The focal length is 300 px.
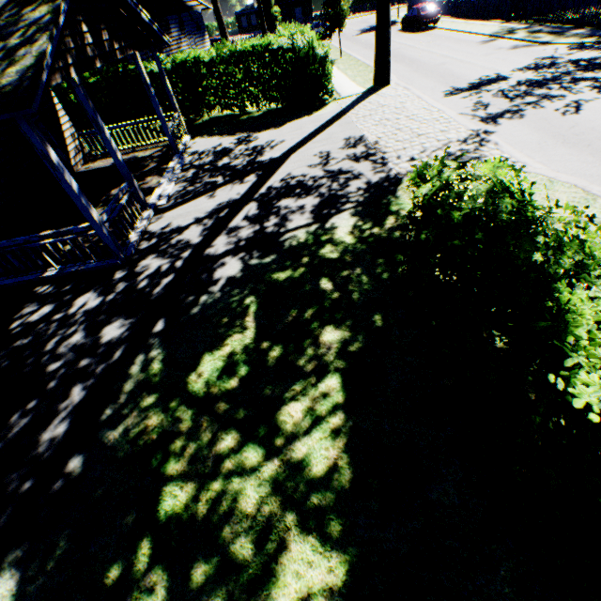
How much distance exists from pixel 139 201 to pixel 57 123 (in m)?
8.47

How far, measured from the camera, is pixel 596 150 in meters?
8.02

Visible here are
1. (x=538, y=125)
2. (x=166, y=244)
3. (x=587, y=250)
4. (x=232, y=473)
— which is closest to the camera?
(x=587, y=250)

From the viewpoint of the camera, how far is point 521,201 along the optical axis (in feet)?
11.8

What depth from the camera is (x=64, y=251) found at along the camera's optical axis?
7.41 m

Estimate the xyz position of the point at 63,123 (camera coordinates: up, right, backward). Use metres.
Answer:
(7.92, -10.61, -13.45)

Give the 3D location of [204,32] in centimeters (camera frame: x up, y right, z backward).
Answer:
(2307, -828, -2586)

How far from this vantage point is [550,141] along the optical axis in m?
8.80

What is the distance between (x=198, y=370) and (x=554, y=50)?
23355mm

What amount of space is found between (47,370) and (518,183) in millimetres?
8086

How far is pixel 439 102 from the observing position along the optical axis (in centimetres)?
1274

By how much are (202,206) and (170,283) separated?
3609 mm

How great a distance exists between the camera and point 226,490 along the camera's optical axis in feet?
12.3

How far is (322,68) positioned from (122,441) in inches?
673

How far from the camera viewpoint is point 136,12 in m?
10.1

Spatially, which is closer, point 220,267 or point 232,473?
point 232,473

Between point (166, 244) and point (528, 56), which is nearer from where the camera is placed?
point (166, 244)

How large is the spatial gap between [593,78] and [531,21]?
15572 millimetres

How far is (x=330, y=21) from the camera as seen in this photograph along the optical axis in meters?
21.8

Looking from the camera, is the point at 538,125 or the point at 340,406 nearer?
the point at 340,406

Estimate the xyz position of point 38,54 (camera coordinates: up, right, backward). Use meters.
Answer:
(4.38, -4.66, -5.36)

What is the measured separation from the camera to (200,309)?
6.15m

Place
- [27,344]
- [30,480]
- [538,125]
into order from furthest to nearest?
[538,125] > [27,344] > [30,480]
